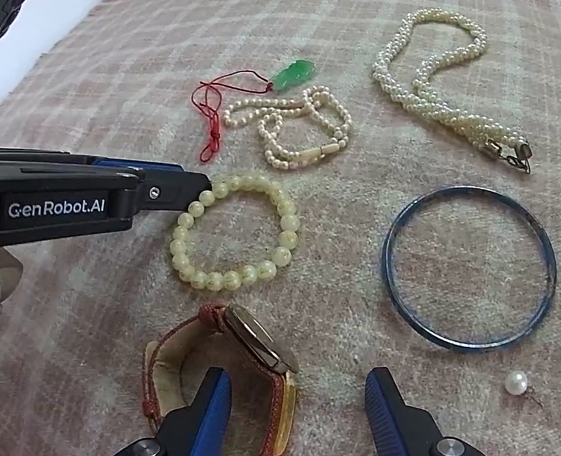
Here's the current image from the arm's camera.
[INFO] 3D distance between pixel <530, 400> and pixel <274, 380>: 0.088 m
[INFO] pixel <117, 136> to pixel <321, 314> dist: 0.179 m
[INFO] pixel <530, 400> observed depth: 0.096 m
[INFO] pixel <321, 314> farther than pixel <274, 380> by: 0.025 m
